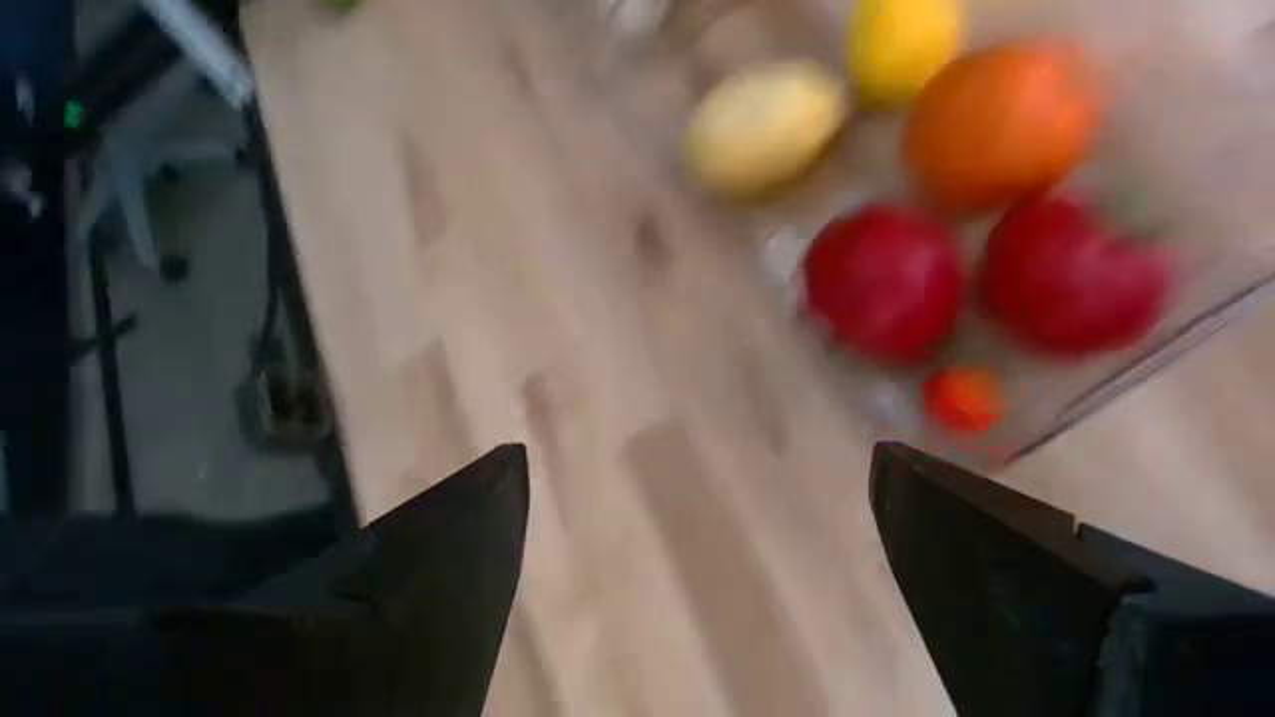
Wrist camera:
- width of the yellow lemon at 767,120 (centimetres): 8
